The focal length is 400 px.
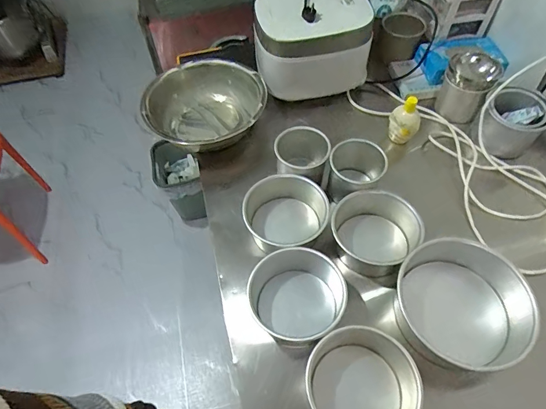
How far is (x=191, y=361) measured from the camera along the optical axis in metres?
1.335

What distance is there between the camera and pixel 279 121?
968 millimetres

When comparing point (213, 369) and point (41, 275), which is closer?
point (213, 369)

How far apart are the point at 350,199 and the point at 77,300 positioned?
1.196 meters

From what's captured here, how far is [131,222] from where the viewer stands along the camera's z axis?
1896 millimetres

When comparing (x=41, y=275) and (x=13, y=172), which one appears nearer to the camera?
(x=41, y=275)

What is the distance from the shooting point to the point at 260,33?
0.856 m

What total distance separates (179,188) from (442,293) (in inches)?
37.87

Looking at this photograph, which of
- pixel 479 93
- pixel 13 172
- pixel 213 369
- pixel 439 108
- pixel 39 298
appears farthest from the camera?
pixel 13 172

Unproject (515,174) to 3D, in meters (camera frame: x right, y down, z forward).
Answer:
(0.515, -0.063, 0.849)

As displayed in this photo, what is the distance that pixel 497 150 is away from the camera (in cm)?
86.4

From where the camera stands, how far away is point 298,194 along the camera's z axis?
31.87 inches

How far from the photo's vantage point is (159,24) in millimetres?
1476

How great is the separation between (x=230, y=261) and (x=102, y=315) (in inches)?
34.62

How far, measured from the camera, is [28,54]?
85.10 inches

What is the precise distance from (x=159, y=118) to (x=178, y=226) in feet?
2.911

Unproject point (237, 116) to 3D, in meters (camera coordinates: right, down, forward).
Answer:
(-0.088, -0.221, 0.989)

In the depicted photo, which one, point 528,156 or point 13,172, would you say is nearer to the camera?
point 528,156

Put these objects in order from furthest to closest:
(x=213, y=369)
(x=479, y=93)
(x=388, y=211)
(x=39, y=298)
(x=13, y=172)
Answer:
1. (x=13, y=172)
2. (x=39, y=298)
3. (x=213, y=369)
4. (x=479, y=93)
5. (x=388, y=211)

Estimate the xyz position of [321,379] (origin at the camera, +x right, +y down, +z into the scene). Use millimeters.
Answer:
(78, 278, 637)

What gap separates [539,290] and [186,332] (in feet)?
3.588

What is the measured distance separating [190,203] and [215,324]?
0.513 metres

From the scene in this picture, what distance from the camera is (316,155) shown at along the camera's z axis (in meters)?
0.883
